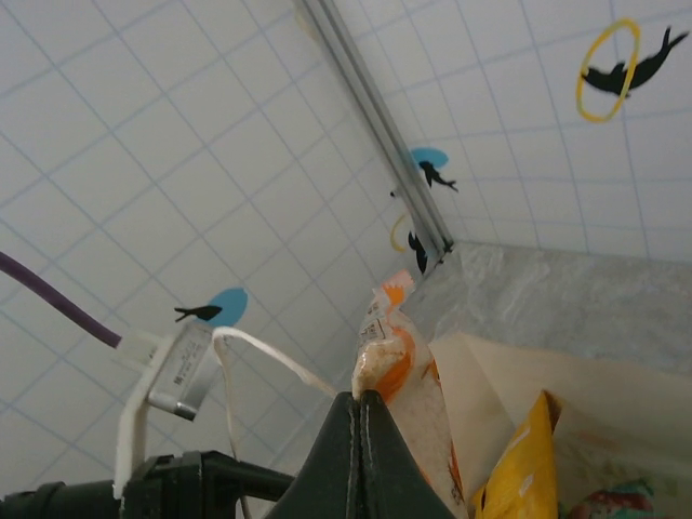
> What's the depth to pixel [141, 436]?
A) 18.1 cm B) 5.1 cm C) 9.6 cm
A
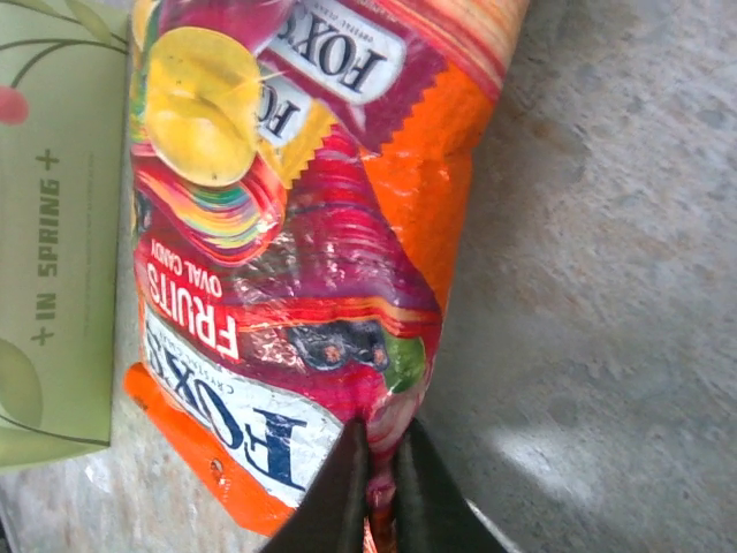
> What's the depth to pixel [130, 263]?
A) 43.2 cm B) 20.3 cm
B
